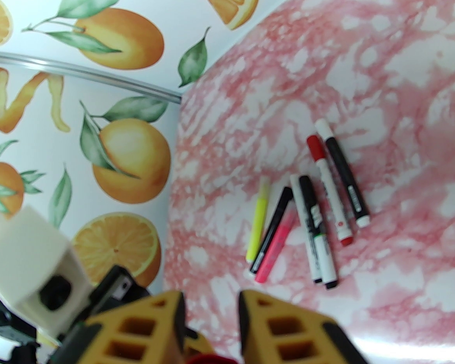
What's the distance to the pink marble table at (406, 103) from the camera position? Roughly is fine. 8 inches
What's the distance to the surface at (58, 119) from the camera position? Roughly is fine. 26 inches
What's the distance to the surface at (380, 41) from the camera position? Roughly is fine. 9 inches
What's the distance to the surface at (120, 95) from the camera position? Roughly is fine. 31 inches
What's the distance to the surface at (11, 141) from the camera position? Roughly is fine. 22 inches
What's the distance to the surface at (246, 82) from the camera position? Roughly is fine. 20 inches
